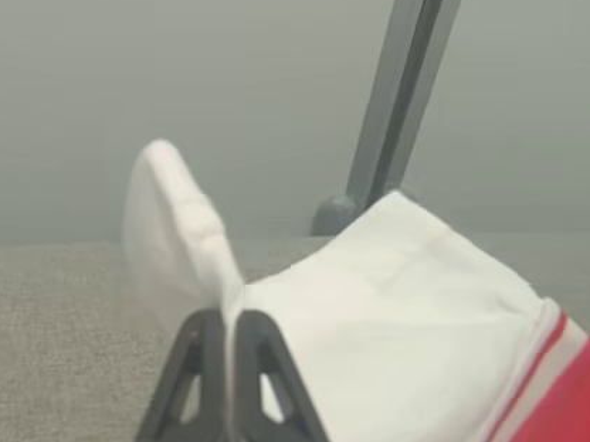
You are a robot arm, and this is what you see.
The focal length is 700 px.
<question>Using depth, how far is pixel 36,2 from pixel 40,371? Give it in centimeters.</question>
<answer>35.7</answer>
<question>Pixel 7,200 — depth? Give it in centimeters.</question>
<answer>55.7</answer>
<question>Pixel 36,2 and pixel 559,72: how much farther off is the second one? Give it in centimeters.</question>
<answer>20.1</answer>
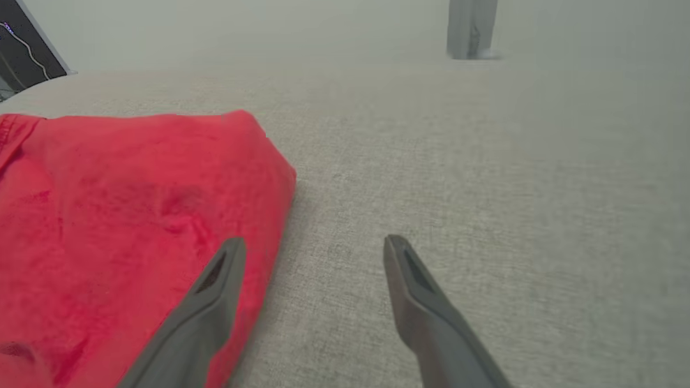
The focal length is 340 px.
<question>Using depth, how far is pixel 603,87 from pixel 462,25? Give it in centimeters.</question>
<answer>36.3</answer>
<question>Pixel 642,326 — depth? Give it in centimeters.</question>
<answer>12.9</answer>
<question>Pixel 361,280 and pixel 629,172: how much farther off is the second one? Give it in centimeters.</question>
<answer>3.0</answer>
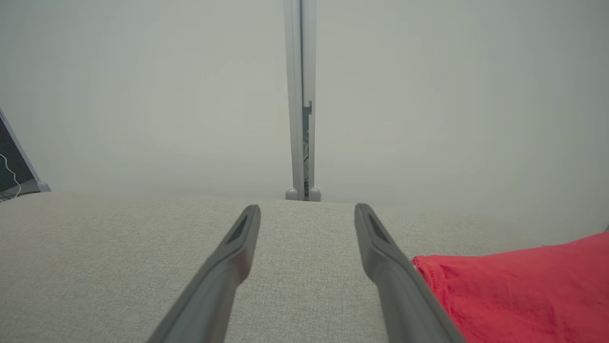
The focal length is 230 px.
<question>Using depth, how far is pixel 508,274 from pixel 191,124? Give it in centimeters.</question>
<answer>75.2</answer>
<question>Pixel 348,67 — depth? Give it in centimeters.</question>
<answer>58.1</answer>
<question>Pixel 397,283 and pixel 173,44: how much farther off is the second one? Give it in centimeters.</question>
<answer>53.0</answer>
